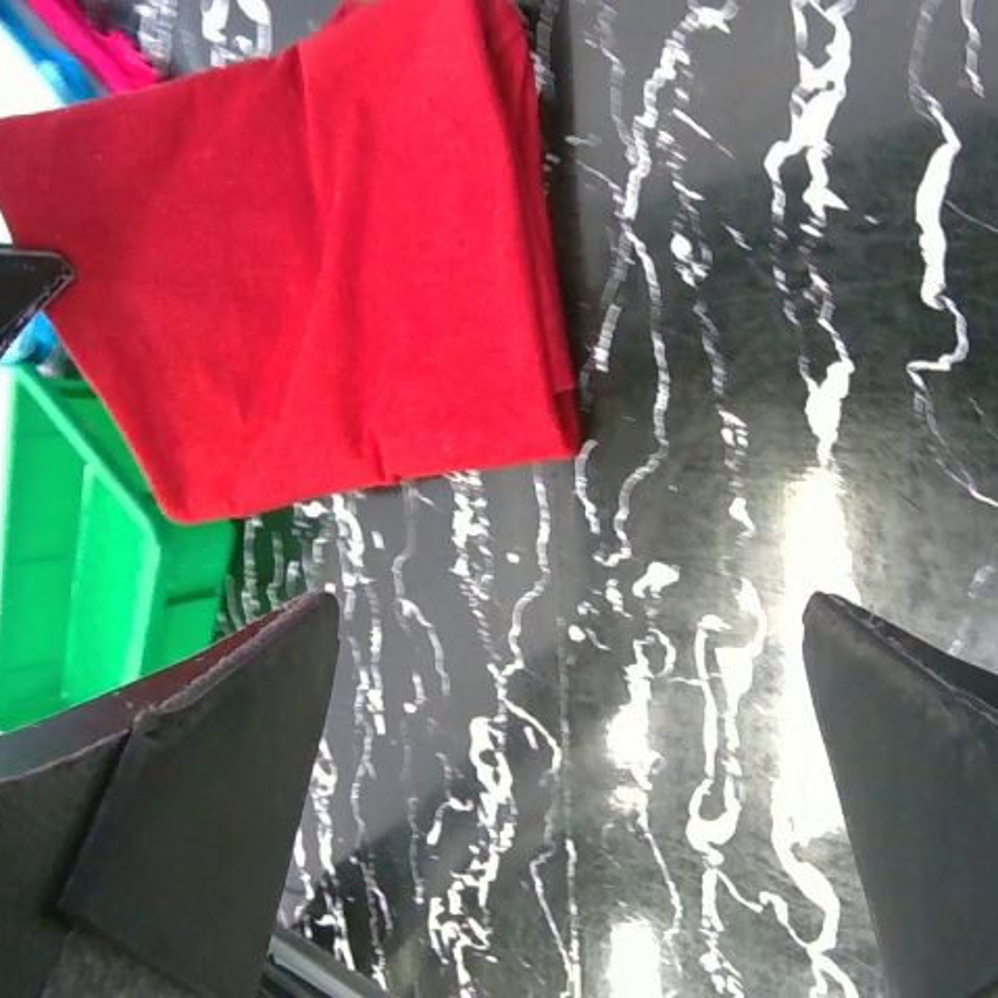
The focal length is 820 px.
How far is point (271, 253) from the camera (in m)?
0.385
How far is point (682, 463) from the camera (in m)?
0.326
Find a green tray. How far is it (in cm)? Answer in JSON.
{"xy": [107, 586], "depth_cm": 69.8}
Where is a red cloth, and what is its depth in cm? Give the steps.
Position in the image: (311, 301)
Edge pixels: (245, 65), (321, 492)
Apparent span = sqrt((321 - 245)^2 + (492 - 65)^2) = 434 px
Real span ≈ 20.1 cm
Distance = focal length * real span / apparent span = 820 * 20.1 / 434 = 38.0 cm
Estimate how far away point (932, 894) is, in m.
0.097
